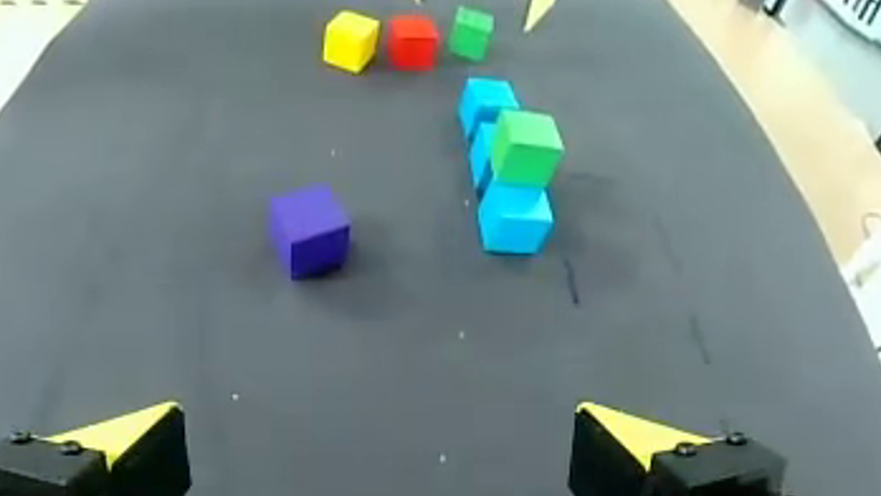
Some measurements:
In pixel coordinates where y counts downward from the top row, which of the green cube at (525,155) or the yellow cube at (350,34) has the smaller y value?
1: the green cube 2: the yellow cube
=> 2
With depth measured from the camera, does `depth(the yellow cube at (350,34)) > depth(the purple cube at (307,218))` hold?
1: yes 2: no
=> 1
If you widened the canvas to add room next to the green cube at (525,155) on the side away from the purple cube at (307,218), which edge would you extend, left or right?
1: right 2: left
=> 1
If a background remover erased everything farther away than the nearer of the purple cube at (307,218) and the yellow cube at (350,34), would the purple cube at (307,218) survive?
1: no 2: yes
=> 2
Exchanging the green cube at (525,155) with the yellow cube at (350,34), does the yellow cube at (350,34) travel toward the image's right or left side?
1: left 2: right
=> 2
